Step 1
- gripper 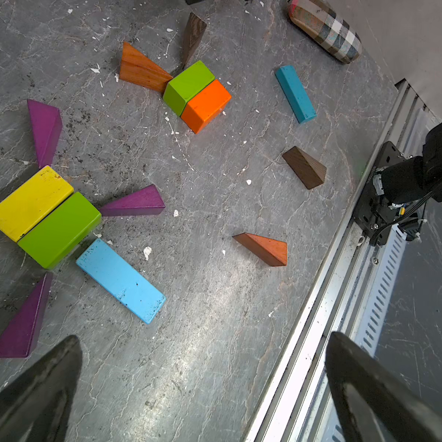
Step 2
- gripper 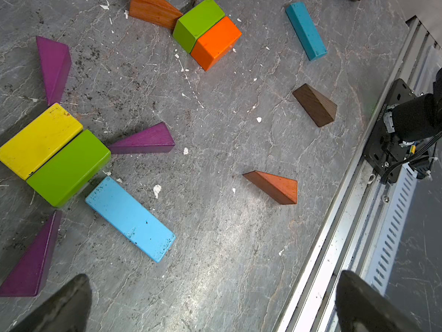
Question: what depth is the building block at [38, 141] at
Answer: Roughly 20.2 cm

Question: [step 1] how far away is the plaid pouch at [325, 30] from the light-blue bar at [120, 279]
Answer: Roughly 51.4 cm

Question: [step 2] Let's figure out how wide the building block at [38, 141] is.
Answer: Roughly 3.1 cm

